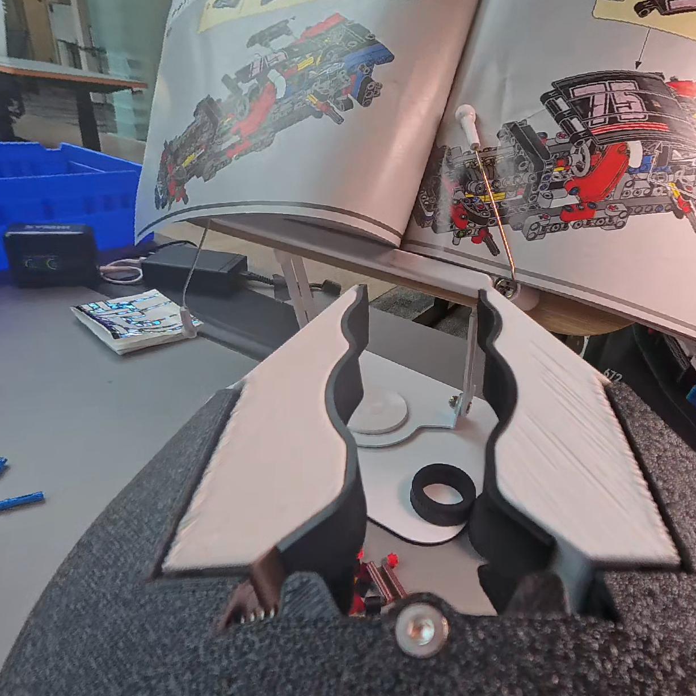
Depth check: which is nearer the camera, pixel (x=324, y=538) or pixel (x=378, y=30)?
Answer: pixel (x=324, y=538)
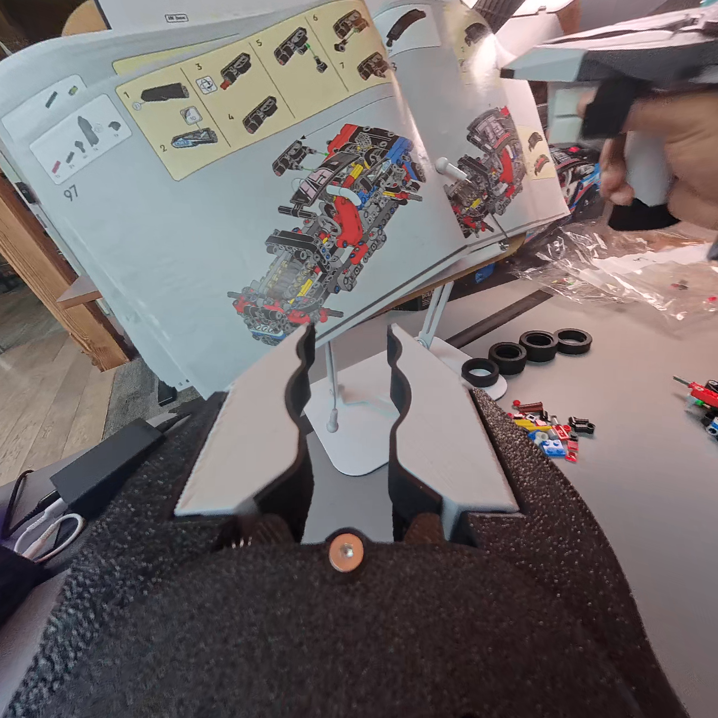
Depth check: which is nearer the camera, the open building-instruction booklet seen at (x=194, y=233) or the black power adapter seen at (x=105, y=481)?
Answer: the open building-instruction booklet
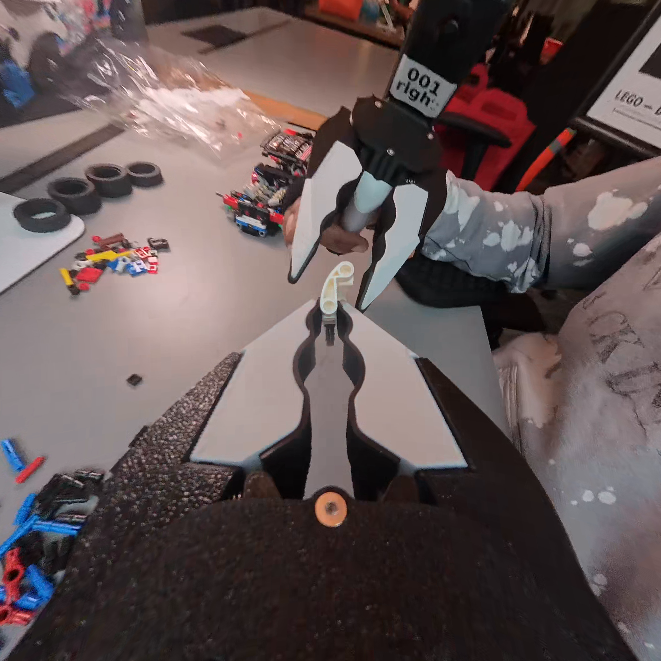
Depth check: which is nearer the camera, the grey table seen at (x=143, y=322) or the long white studded beam seen at (x=337, y=286)?
Answer: the long white studded beam
